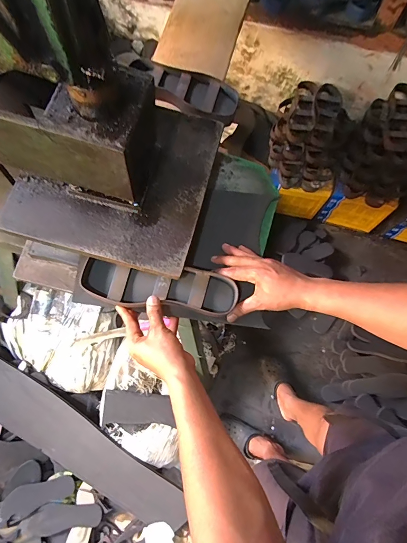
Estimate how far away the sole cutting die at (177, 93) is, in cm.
68.8
